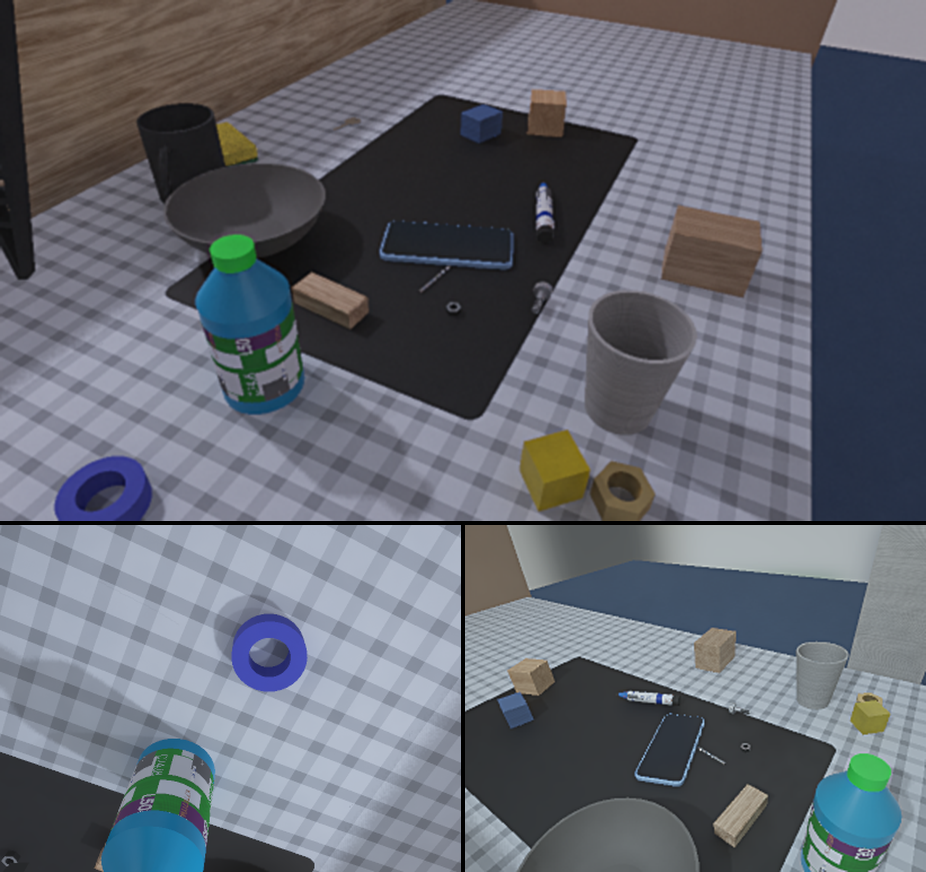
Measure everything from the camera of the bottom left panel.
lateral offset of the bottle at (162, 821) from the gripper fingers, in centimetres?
Left: 6.8 centimetres.

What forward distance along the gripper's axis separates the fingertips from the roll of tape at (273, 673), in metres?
~0.236 metres.

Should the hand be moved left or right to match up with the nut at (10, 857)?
Left.

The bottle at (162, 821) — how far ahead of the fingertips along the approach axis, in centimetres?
~14.9 centimetres.

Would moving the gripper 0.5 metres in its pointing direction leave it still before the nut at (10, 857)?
No.

